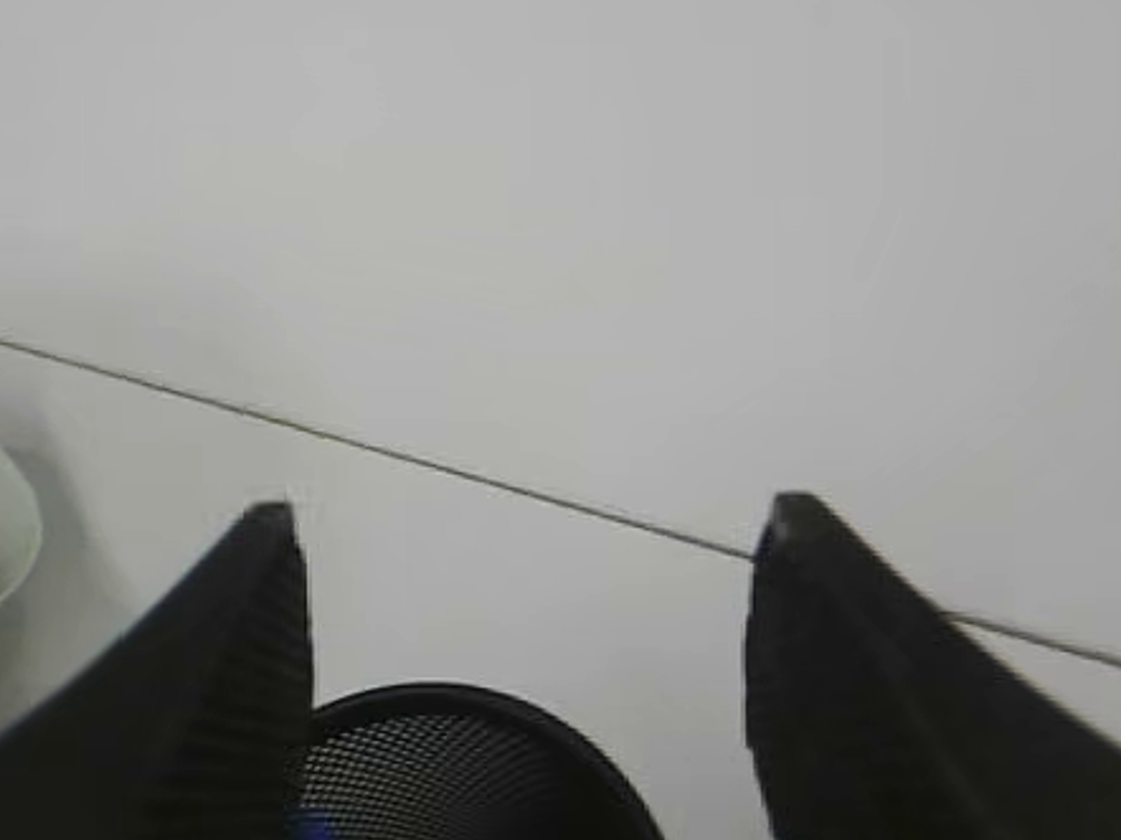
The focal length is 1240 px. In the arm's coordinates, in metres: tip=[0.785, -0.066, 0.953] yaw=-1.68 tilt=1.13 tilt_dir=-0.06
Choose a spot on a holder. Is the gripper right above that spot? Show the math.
Holder: at (478, 813)
Where the gripper would land: (574, 823)
Gap right in the picture ≈ -0.016 m
Gap up in the picture ≈ 0.006 m
Picture right, in the arm's axes = (cos(yaw), sin(yaw)) = (cos(-1.68), sin(-1.68)) = (-0.109, -0.994)
Picture up, in the arm's axes = (-sin(yaw), cos(yaw)) = (0.994, -0.109)
Move = gap right × picture right + gap up × picture up = -0.016 × (-0.109, -0.994) + 0.006 × (0.994, -0.109) = (0.008, 0.015) m
Goal = tip + move = (0.785, -0.066) + (0.008, 0.015) = (0.793, -0.051) m
Length of the move = √(0.008² + 0.015²) = 0.017 m
Lined up (within 0.02 m)? 0.017 < 0.02, so yes
